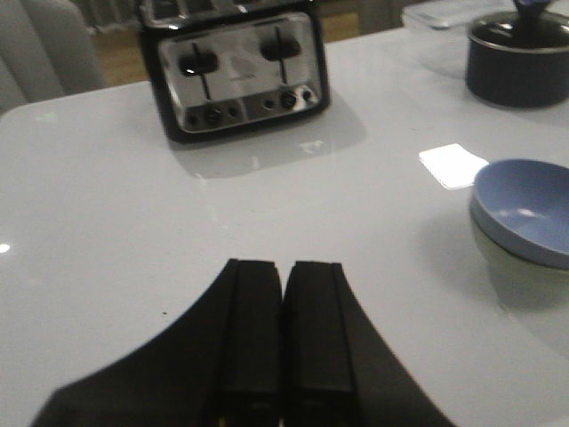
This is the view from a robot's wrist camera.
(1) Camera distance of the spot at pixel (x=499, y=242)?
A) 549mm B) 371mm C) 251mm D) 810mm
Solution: B) 371mm
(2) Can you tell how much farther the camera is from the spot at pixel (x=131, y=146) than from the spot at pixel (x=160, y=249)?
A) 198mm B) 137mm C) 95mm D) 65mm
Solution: A) 198mm
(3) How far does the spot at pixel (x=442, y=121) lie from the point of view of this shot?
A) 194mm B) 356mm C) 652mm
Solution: C) 652mm
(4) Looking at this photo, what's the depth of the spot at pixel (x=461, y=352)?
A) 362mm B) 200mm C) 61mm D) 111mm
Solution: A) 362mm
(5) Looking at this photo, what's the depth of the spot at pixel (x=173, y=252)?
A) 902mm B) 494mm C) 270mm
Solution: B) 494mm
